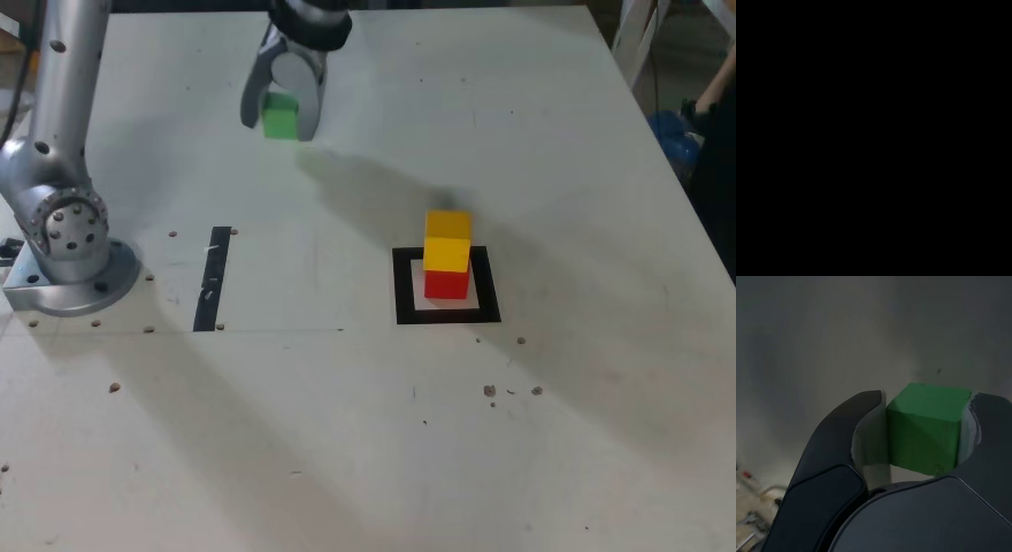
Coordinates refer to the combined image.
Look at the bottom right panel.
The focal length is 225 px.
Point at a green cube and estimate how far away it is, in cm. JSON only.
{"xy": [926, 428], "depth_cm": 10.4}
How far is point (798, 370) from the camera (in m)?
0.215
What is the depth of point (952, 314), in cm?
13.2
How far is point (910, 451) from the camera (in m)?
0.112
